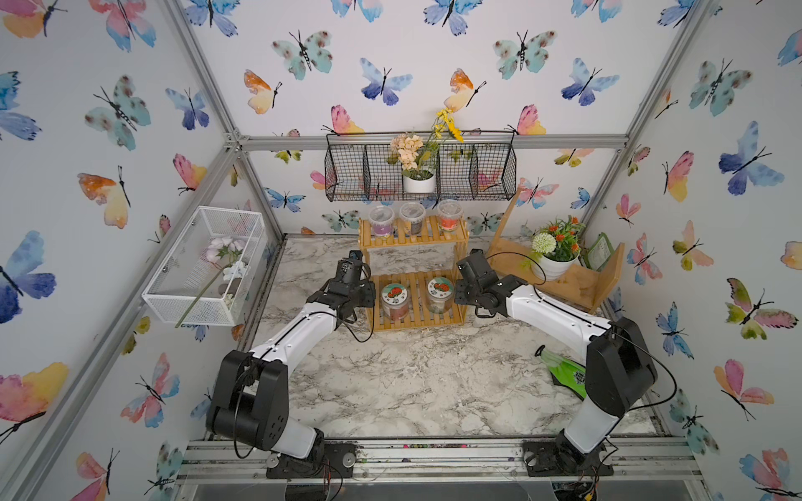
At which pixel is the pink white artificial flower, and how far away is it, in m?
(222, 251), 0.752 m
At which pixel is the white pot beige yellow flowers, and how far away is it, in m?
(417, 154), 0.838 m
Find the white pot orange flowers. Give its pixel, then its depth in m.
(555, 251), 0.914 m
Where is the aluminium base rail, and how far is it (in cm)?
(633, 459), 76.4 cm
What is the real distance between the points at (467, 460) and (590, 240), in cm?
90.8
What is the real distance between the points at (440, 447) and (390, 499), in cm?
16.0
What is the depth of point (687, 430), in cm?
77.7
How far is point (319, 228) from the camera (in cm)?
124.7
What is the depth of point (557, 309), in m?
0.553
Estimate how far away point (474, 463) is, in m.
0.752
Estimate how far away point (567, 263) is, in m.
0.917
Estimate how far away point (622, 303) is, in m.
1.031
